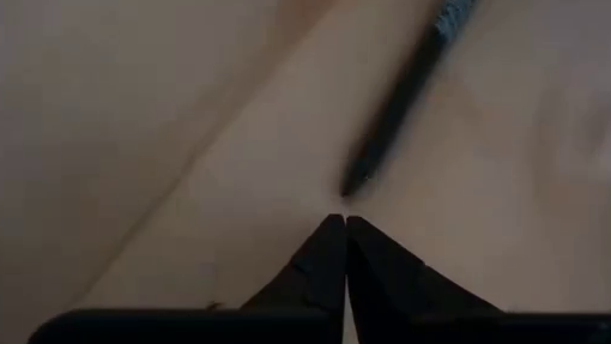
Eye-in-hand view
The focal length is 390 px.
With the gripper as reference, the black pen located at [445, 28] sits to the right.
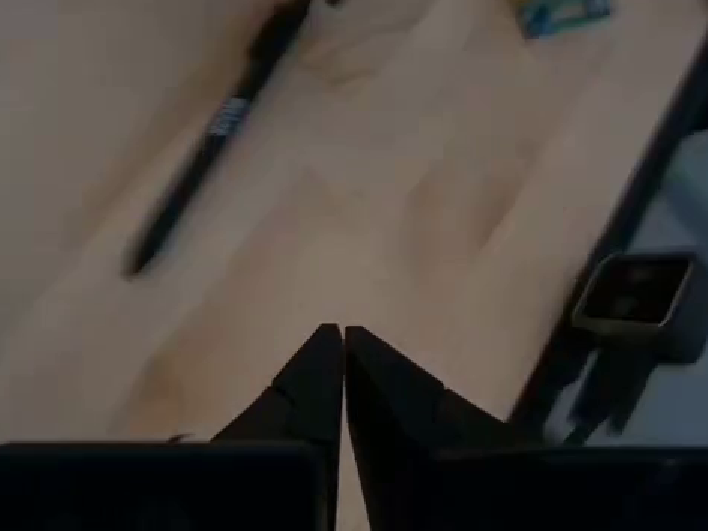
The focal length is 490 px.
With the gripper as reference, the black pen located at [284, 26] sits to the left.
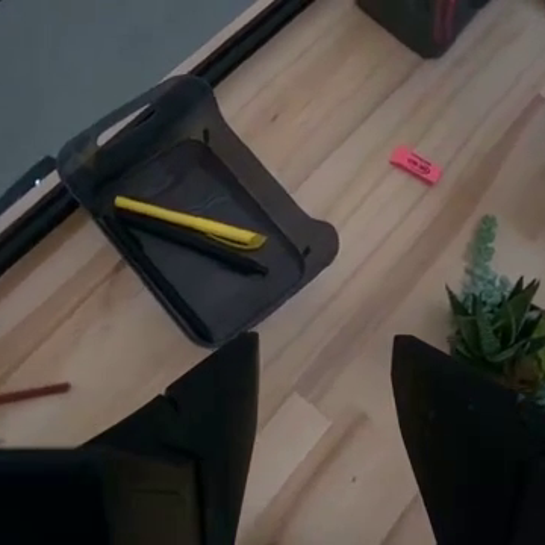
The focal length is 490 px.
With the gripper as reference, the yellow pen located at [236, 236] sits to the left.
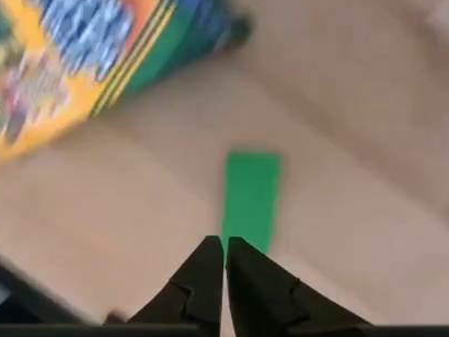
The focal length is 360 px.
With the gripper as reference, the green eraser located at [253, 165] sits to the right.
